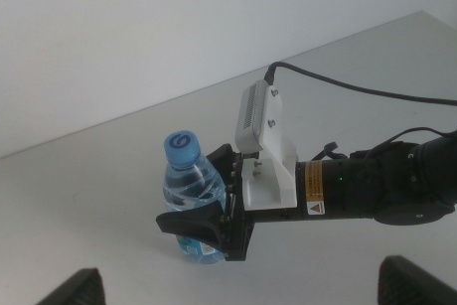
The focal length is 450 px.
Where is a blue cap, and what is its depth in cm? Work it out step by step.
Pixel: (182, 145)
Edges: (176, 132), (188, 166)
Span in the image = sqrt((188 - 176)**2 + (166 - 132)**2) = 36 px
Real span ~ 3.2 cm
Distance = focal length * real span / span in the image = 450 * 3.2 / 36 = 40.0 cm
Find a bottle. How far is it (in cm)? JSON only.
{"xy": [193, 183], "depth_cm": 41.4}
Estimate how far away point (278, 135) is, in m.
0.37
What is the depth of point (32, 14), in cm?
53.2
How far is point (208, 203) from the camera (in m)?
0.42
